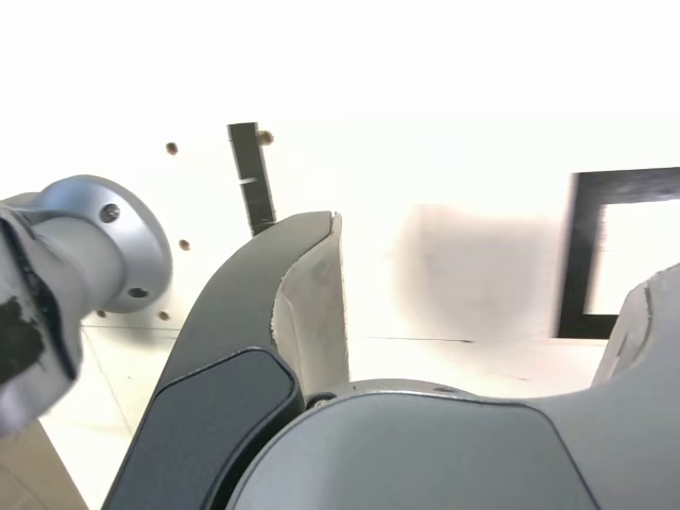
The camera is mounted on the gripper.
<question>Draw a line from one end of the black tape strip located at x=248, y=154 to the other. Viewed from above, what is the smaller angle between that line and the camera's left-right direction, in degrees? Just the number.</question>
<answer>82</answer>
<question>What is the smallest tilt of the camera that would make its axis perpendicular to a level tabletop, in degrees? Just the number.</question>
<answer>28</answer>
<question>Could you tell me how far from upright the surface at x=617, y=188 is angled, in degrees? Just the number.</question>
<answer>90</answer>
